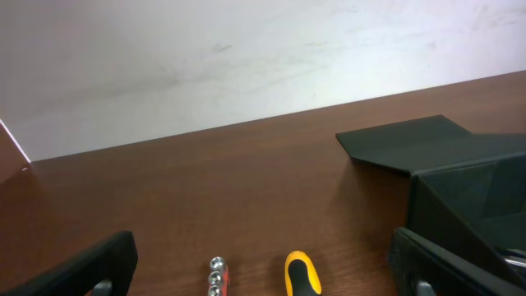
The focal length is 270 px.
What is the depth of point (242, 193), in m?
0.40
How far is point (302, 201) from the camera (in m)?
0.36
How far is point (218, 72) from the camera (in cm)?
57.4
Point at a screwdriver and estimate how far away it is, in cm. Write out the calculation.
Position in the image: (302, 280)
Edges: (285, 273), (316, 273)
Size in pixels = 316 - 285 = 31 px
Physical size ~ 2.8 cm
Distance from the camera = focal length * physical size / size in pixels = 270 * 2.8 / 31 = 24.4 cm
